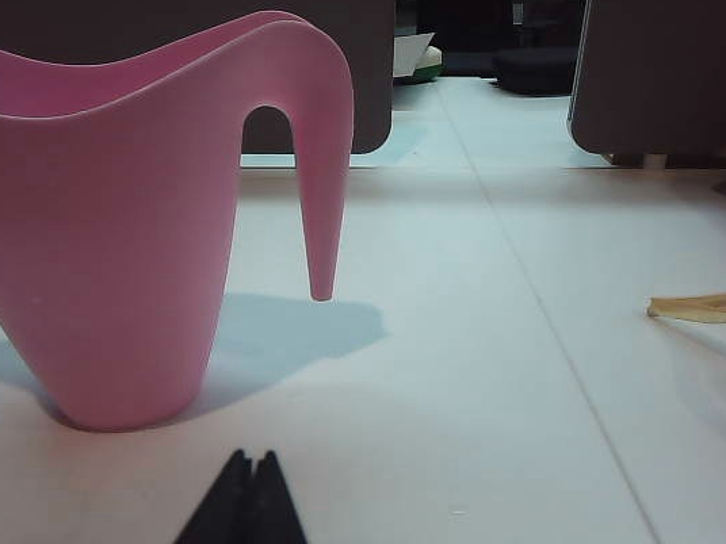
tool tip to the thin hooked handle = 24 cm
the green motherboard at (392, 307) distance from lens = not visible
tall pink plastic watering can position in the image = (106, 226)
